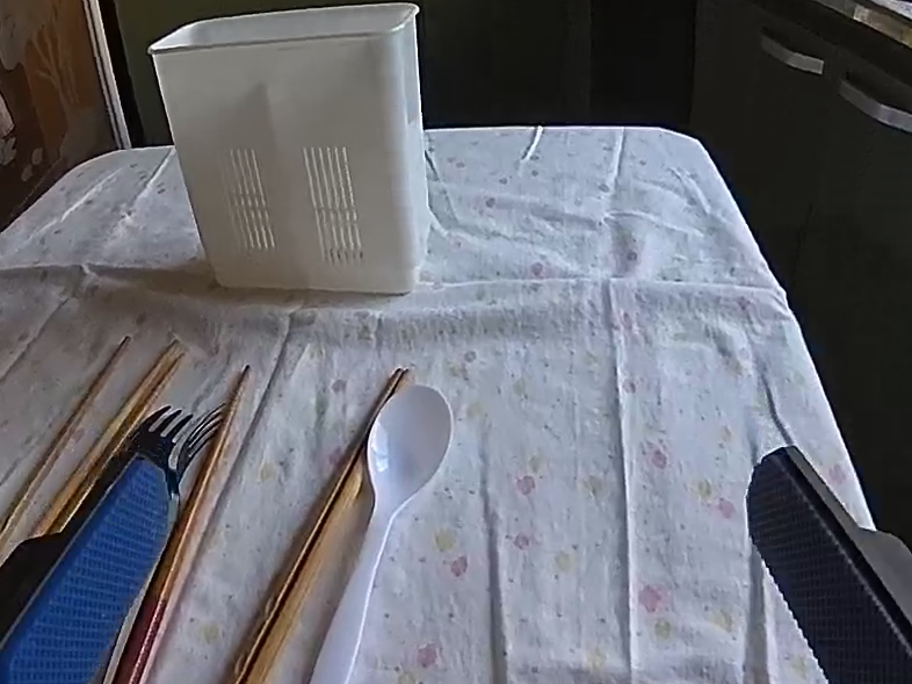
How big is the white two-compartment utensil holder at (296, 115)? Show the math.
Actual span: about 16.4 cm
Opposite edges: (283, 11), (298, 289)
Span in pixels = sqrt((298 - 283)^2 + (289 - 11)^2) = 278 px
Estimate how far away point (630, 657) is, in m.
0.219
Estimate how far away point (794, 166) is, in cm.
83.3
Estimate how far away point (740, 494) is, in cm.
27.6
